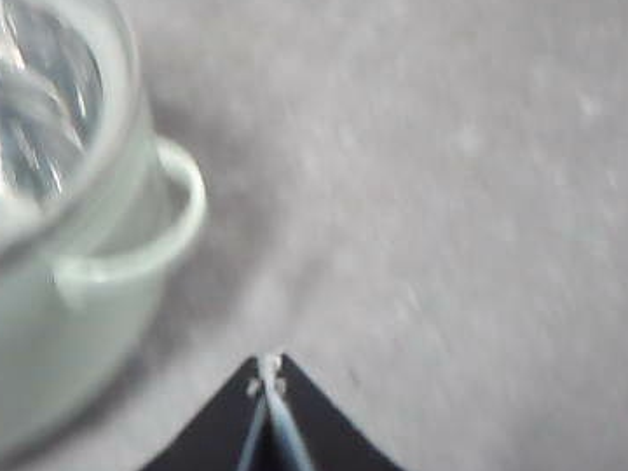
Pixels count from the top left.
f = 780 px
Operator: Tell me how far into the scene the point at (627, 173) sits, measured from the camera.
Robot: 47.6 cm
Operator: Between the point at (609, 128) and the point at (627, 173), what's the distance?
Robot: 3.8 cm
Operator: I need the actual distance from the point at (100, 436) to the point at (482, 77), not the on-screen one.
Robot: 33.2 cm
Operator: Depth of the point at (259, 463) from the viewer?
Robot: 11.1 cm
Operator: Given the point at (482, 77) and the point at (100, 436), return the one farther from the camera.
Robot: The point at (482, 77)
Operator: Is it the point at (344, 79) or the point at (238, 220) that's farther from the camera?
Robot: The point at (344, 79)
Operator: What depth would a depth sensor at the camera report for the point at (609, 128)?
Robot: 50.0 cm
